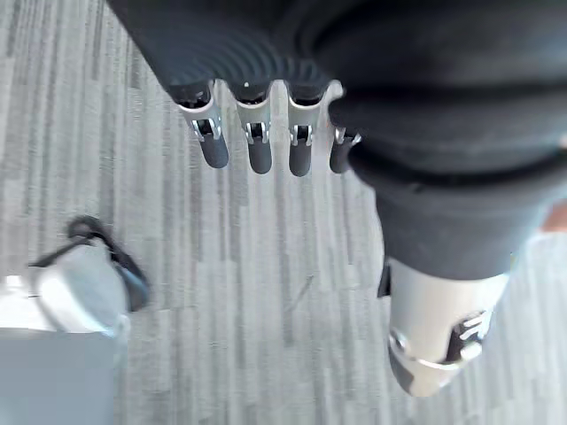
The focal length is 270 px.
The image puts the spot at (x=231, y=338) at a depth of 59.7 cm.
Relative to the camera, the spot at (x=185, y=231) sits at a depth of 57.8 cm.
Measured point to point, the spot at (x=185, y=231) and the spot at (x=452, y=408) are 101.6 cm apart.
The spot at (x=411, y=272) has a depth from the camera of 9.4 cm.
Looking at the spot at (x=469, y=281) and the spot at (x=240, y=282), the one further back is the spot at (x=240, y=282).
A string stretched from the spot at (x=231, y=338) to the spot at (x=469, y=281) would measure 61.4 cm.
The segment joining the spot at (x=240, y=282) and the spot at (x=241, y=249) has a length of 7.7 cm.
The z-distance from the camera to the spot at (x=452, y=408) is 89.7 cm.
